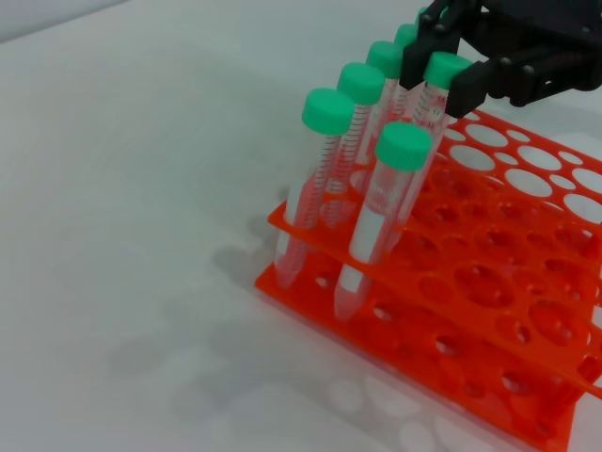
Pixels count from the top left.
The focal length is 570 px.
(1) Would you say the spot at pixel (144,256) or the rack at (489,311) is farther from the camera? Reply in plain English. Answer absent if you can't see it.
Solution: Of the pair the spot at pixel (144,256) and the rack at (489,311), the one farther out is the spot at pixel (144,256).
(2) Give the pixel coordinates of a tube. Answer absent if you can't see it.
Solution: (425,113)
